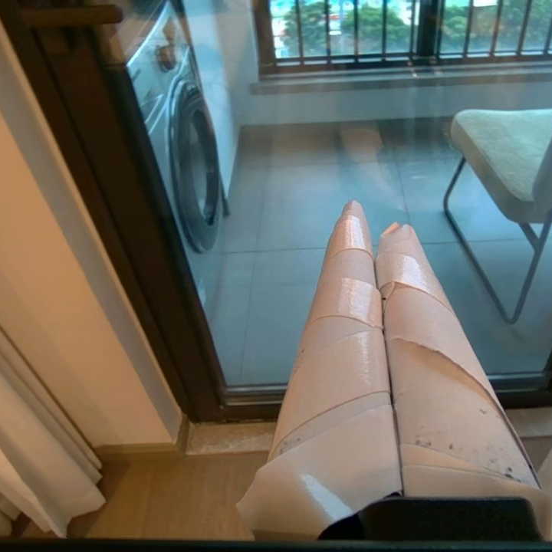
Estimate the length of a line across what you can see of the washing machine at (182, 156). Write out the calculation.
Actual size: about 10.4 cm
Endpoints: (158, 163), (216, 148)
Size in the image = sqrt((216 - 158)^2 + (163 - 148)^2) = 60 px
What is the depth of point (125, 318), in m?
1.000
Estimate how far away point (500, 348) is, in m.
1.263
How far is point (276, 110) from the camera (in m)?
0.781
